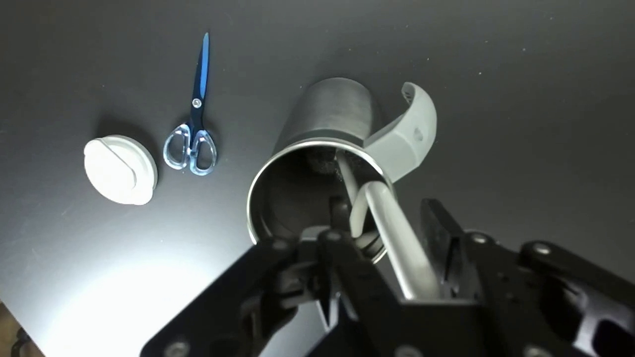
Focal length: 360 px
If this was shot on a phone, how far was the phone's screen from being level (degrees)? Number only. 23
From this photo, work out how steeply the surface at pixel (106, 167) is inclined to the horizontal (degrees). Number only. 4
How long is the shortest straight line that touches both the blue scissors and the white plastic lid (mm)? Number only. 11
